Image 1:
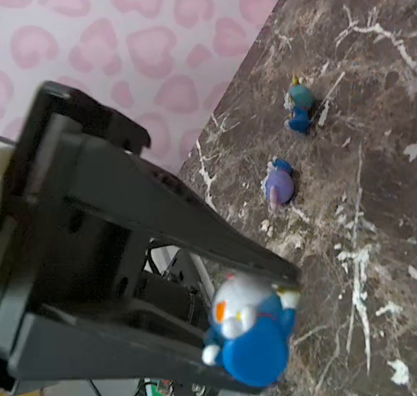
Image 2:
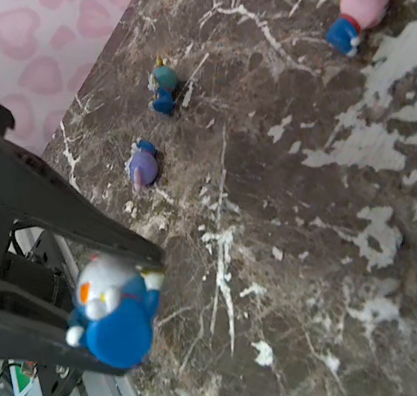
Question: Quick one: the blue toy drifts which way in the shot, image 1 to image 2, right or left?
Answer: Left

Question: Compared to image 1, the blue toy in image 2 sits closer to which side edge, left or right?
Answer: Left

